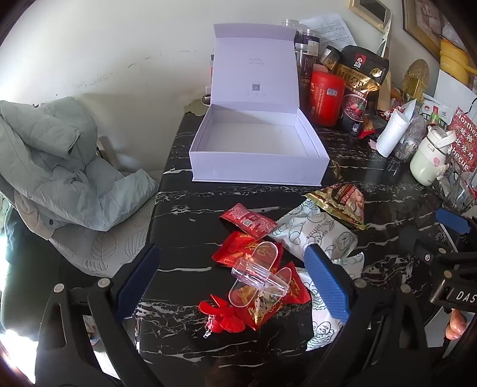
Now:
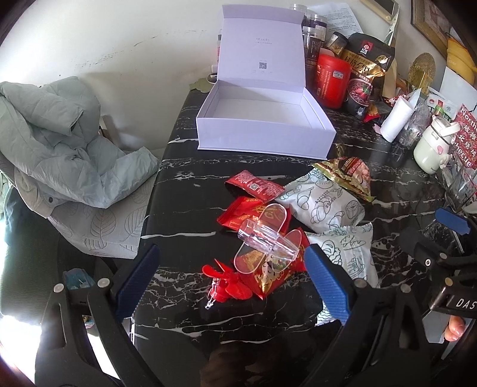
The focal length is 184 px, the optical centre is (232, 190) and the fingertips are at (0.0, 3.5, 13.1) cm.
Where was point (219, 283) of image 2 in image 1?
[215, 318]
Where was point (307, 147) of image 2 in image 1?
[301, 175]
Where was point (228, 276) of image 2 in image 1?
[223, 311]
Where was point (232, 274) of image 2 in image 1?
[226, 309]
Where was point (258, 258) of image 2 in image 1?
[251, 292]
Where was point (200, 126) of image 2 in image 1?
[193, 160]
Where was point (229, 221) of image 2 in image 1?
[223, 258]
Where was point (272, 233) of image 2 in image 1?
[263, 271]
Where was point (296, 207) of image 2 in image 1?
[288, 242]
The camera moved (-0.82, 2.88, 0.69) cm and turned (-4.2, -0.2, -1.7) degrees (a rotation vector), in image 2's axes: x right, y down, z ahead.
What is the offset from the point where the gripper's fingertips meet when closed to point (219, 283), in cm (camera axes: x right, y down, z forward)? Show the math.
In image 1: (215, 318)
Lens distortion: too large to triangulate
Estimated depth: about 14.5 cm
Right of the camera: about -1.2 cm
Down from the camera: about 8.1 cm
From the fingertips = (right, down, depth) - fingertips = (-1.2, 8.1, 14.5) - (0.0, 3.5, 13.1) = (-1.2, 4.6, 1.4) cm
Is that point where the fingertips would close? no
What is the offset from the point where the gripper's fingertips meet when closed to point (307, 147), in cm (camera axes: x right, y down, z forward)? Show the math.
In image 1: (301, 175)
Lens distortion: too large to triangulate
Estimated depth: about 27.8 cm
Right of the camera: about 12.2 cm
Down from the camera: about -7.0 cm
From the fingertips = (right, down, depth) - fingertips = (12.2, -7.0, 27.8) - (0.0, 3.5, 13.1) = (12.2, -10.5, 14.7) cm
Is that point where the fingertips would close? no
